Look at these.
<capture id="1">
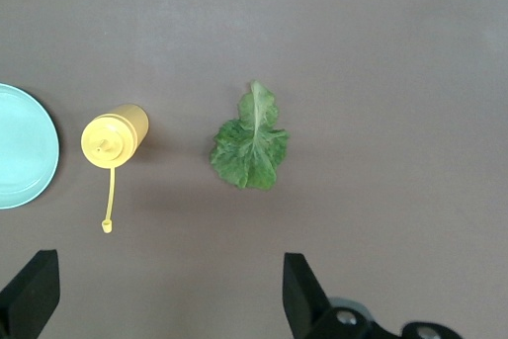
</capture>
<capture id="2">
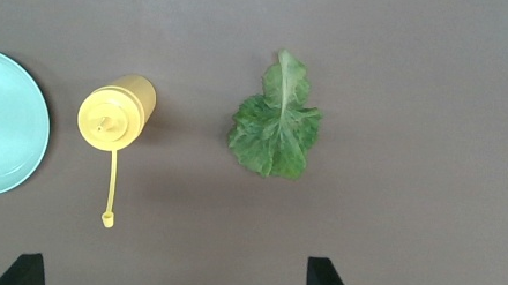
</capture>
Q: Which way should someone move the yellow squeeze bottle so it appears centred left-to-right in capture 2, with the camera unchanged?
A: Right
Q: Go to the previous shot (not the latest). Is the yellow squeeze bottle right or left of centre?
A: Left
